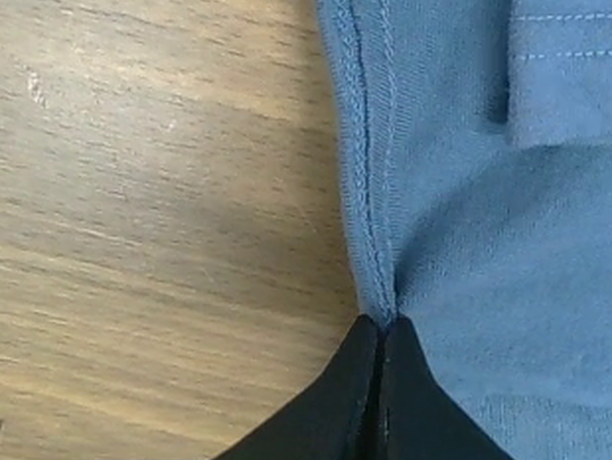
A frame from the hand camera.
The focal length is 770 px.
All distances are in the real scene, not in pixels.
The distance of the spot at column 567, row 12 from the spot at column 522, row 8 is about 0.008 m.
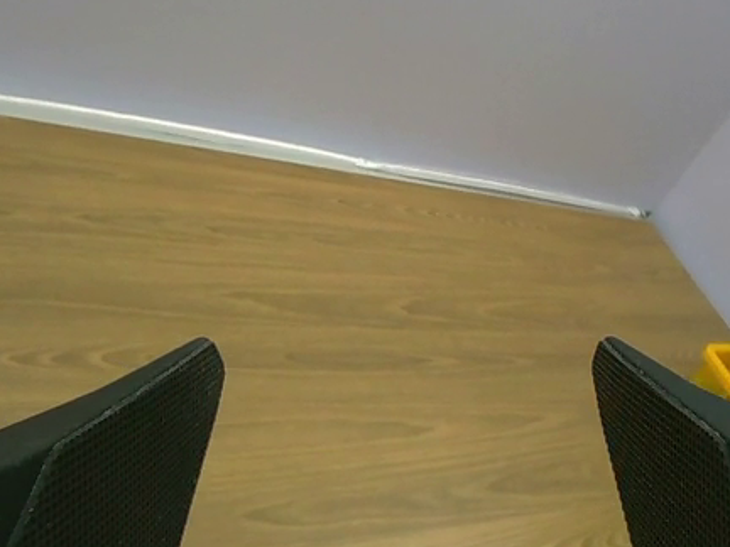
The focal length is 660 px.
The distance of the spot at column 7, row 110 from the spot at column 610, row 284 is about 0.779 m.
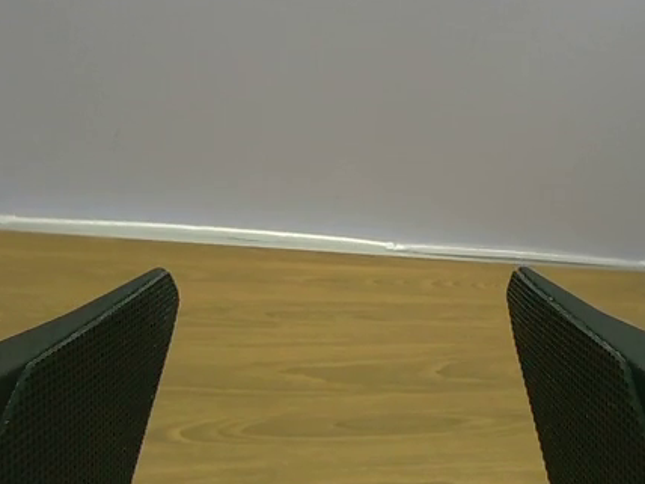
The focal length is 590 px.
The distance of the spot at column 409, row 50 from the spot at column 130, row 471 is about 0.713 m.
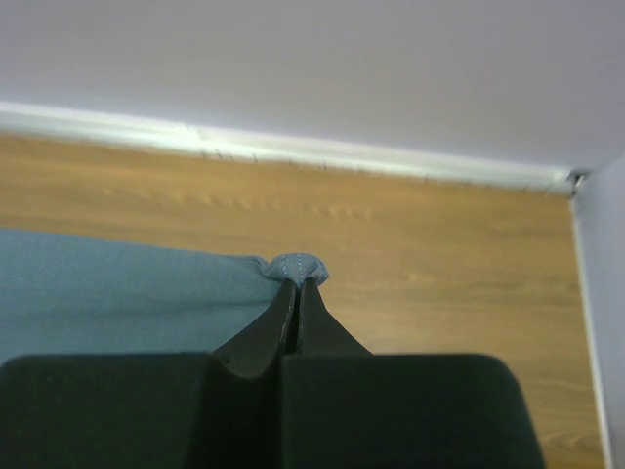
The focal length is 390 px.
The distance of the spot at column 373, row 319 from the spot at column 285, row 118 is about 0.270 m.
